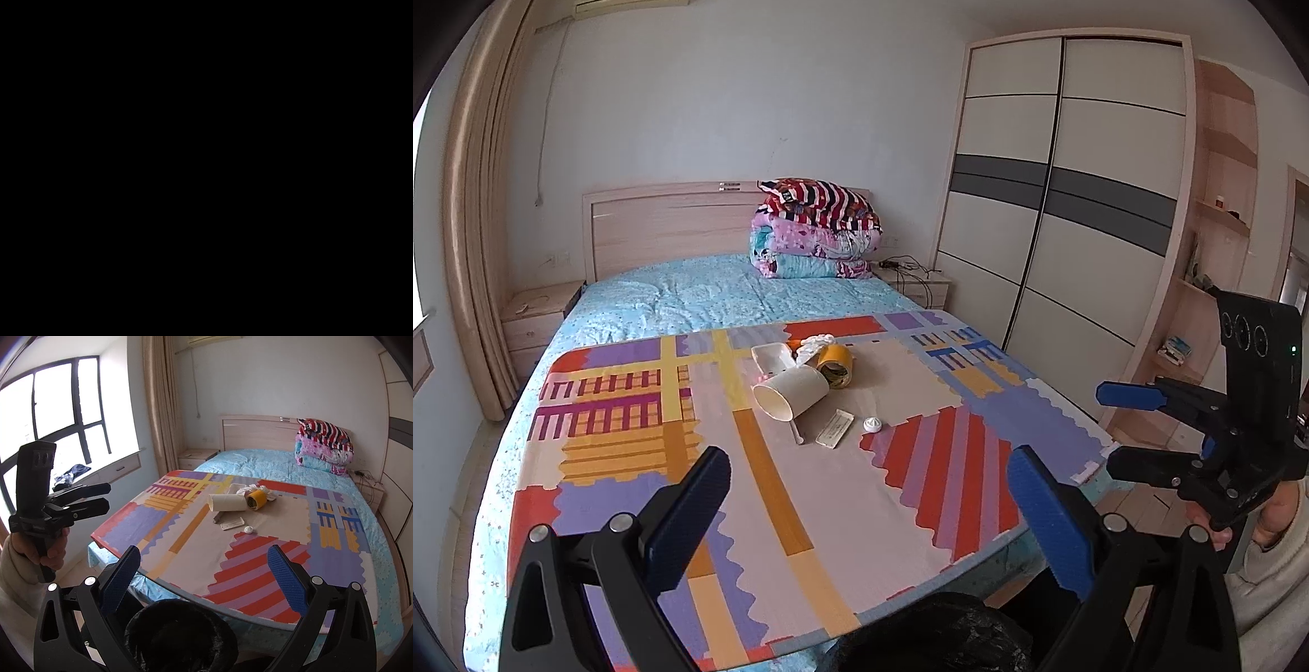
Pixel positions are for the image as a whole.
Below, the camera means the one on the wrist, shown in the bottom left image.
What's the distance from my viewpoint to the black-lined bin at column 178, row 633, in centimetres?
37.1 centimetres
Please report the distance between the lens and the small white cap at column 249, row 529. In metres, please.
0.363 metres
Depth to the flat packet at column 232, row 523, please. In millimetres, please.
396 millimetres
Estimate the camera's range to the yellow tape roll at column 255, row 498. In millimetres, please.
404 millimetres
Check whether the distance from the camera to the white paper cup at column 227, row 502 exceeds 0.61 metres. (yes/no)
no
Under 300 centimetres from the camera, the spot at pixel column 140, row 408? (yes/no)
yes
